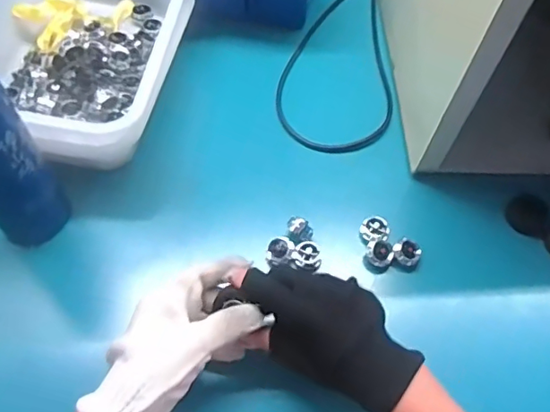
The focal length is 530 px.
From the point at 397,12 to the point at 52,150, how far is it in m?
0.397

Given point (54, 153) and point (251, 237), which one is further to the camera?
point (251, 237)

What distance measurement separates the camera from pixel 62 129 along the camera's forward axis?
467 millimetres

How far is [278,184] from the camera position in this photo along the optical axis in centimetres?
61.3

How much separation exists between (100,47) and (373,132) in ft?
0.984

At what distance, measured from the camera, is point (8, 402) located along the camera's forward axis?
0.553m

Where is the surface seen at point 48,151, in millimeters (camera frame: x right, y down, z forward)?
(-198, -48, 477)

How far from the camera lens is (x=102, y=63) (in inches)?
21.88

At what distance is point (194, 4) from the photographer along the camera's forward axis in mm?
592

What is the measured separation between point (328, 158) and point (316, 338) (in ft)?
0.879

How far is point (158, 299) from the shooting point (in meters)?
0.387

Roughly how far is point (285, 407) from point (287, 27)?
434 millimetres

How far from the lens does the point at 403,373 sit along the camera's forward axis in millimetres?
370

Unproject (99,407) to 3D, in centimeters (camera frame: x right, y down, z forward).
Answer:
(-11.6, 13.4, 35.6)

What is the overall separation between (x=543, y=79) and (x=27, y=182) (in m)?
0.528

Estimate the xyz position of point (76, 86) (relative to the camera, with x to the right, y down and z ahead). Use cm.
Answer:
(-19.3, -11.7, 53.2)

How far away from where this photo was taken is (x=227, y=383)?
441 mm

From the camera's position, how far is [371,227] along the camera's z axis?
0.498 m

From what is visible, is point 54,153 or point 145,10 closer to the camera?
point 54,153

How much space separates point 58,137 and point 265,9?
28.7cm
